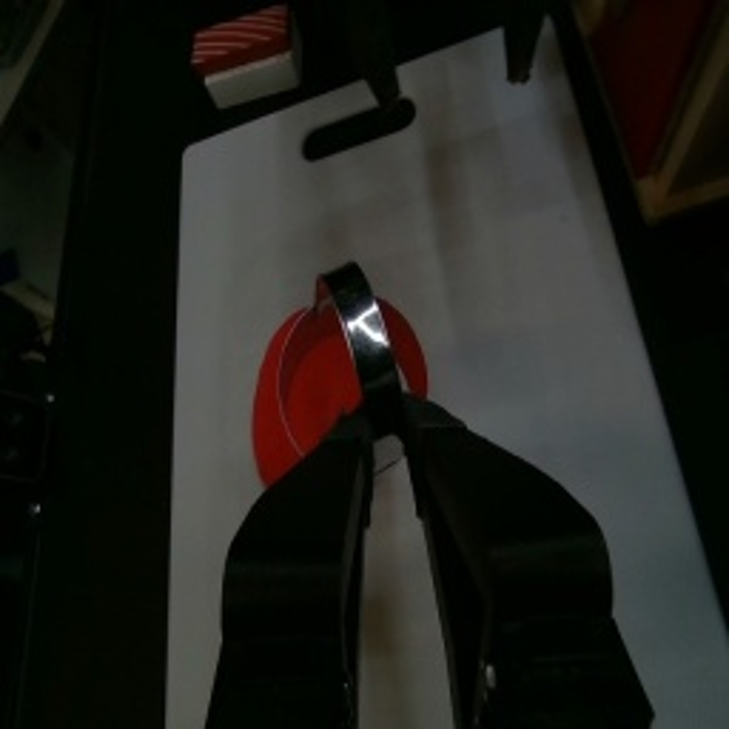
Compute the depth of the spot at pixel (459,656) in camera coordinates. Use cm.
Approximately 10.0cm.
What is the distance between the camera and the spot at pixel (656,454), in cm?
Approximately 21.3cm.
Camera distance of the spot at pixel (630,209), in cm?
Approximately 25.3cm.
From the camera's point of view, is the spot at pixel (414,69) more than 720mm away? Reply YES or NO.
NO.
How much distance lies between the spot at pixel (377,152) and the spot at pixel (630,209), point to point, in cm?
Approximately 15.6cm.
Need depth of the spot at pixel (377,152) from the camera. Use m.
Approximately 0.299m.
